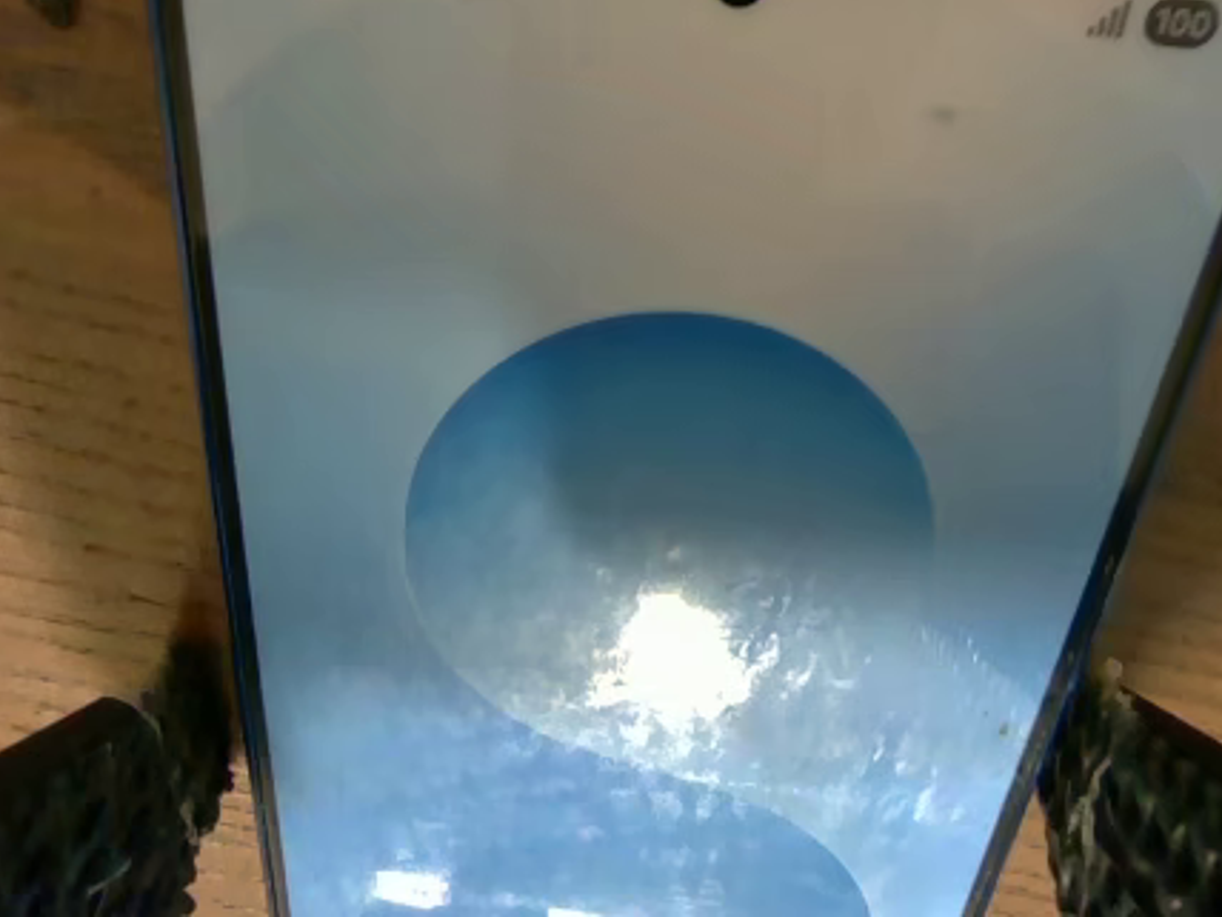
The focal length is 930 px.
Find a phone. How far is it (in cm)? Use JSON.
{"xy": [720, 192], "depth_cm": 6.6}
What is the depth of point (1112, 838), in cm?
9.2
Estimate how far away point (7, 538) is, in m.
0.086
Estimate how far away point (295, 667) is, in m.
0.085
